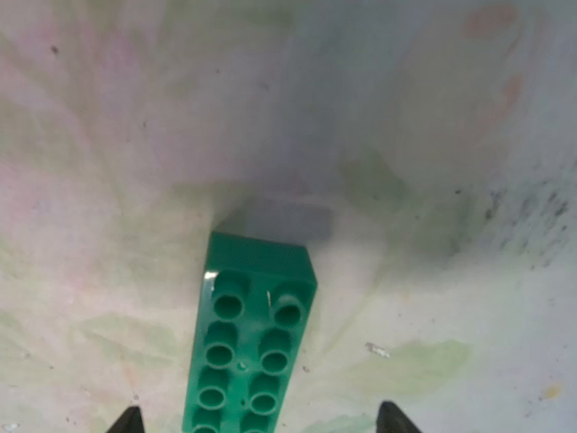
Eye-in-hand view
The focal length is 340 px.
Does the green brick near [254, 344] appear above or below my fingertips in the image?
above
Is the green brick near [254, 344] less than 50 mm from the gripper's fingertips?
yes
